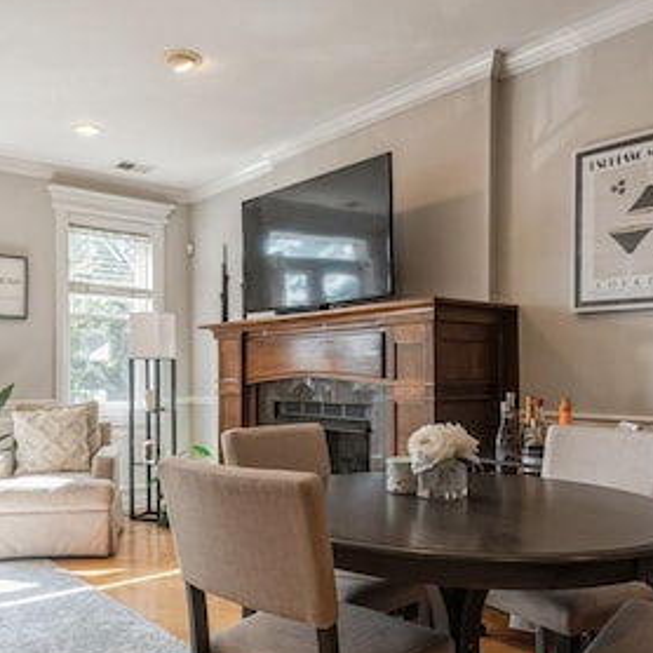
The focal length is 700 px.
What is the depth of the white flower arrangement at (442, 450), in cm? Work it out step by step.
Edge pixels: (407, 454), (478, 441)
Real size ≈ 19.2 cm
Size in the image = √((478 - 407)² + (454 - 441)²) = 72 px
Depth = focal length × real size / size in the image = 700 × 19.2 / 72 = 186.7 cm
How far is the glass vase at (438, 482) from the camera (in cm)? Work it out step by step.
Edge pixels: (415, 480), (468, 480)
Real size ≈ 14.3 cm
Size in the image = 468 - 415 = 53 px
Depth = focal length × real size / size in the image = 700 × 14.3 / 53 = 188.9 cm
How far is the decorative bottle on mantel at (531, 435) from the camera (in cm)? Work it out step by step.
Edge pixels: (534, 396), (533, 474)
Real size ≈ 33.2 cm
Size in the image = √((534 - 533)² + (474 - 396)²) = 78 px
Depth = focal length × real size / size in the image = 700 × 33.2 / 78 = 297.9 cm
